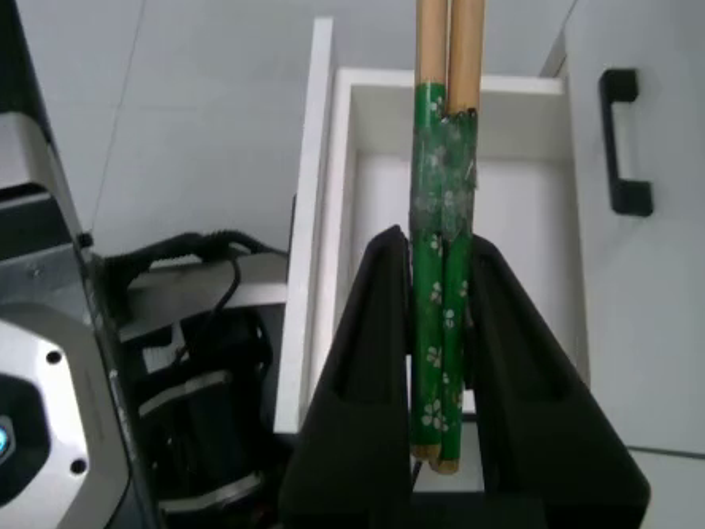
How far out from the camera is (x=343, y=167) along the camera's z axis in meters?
0.49

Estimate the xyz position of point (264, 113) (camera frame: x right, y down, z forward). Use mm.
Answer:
(-180, -310, 1076)

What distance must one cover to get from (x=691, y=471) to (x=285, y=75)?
1.04 m

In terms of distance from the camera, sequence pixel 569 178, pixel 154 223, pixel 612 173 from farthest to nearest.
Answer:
pixel 154 223 → pixel 569 178 → pixel 612 173

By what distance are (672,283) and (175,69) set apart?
1.11m

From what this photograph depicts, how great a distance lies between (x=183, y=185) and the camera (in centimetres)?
105.0

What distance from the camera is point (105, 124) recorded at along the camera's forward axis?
1.11m

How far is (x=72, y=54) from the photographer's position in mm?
1171

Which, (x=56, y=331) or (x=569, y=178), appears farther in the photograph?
(x=569, y=178)

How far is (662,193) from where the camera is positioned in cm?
28.5

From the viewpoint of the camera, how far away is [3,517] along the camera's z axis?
26.0cm

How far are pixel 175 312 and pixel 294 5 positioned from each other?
0.76 m

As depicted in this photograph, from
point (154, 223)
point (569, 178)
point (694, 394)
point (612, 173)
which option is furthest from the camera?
point (154, 223)

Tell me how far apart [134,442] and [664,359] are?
0.30 m

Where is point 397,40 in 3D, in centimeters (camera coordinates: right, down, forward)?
(9.6, -47.9, 109.1)

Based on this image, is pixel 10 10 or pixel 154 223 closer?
pixel 10 10

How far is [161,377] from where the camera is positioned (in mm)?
738

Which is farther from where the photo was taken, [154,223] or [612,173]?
[154,223]

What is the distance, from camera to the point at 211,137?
1.07m

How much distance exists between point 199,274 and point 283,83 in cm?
51.9

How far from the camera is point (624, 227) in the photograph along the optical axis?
1.083 ft

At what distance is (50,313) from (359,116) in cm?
36.3

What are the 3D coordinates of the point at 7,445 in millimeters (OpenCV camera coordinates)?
(-177, 93, 280)
